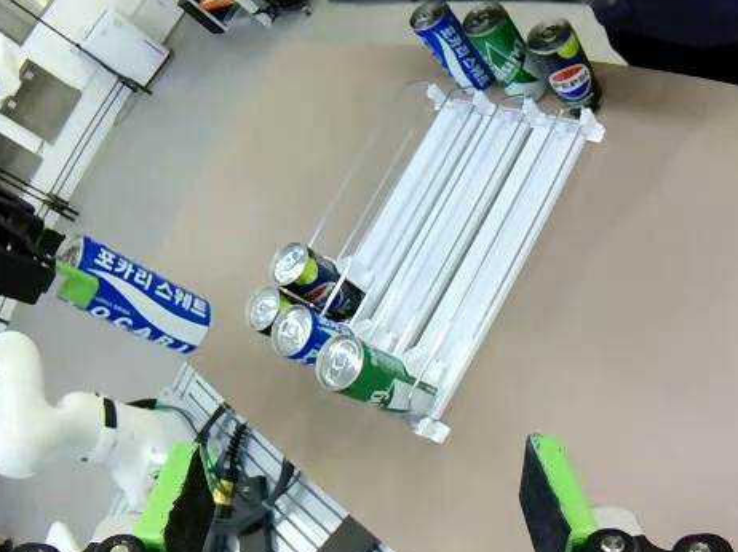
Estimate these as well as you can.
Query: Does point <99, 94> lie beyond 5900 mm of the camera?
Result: No.
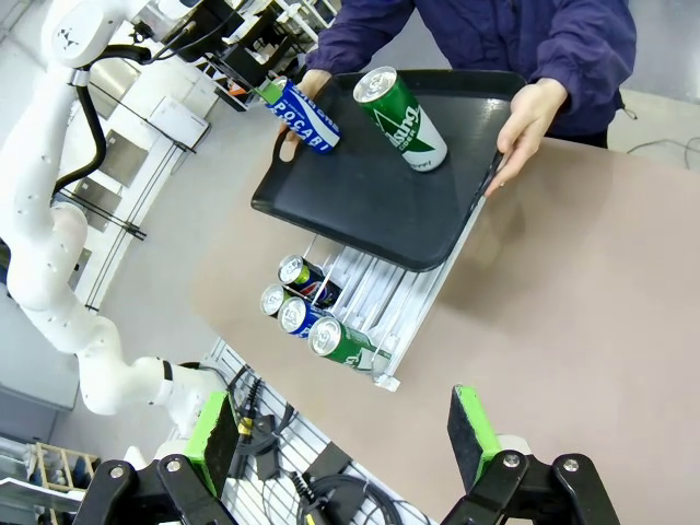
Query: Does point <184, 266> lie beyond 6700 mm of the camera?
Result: No.
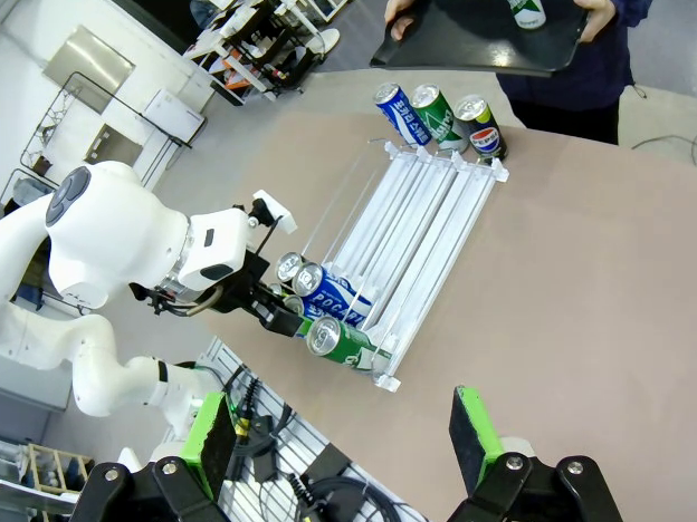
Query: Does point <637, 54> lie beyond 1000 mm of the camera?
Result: Yes.
